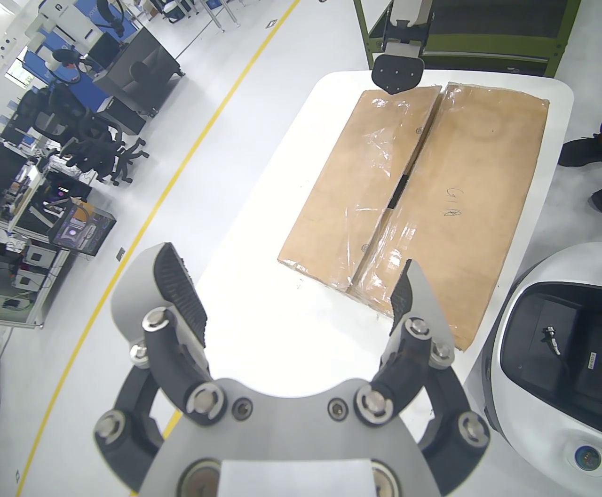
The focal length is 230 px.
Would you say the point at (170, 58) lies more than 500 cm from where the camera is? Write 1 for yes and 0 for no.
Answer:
0
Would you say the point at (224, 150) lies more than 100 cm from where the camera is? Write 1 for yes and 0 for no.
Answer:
1
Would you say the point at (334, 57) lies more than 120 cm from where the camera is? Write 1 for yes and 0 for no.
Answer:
1
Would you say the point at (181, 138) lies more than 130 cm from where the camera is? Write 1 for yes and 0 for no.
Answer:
1
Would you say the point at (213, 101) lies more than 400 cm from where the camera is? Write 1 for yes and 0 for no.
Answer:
0
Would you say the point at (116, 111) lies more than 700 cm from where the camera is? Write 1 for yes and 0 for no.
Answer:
0
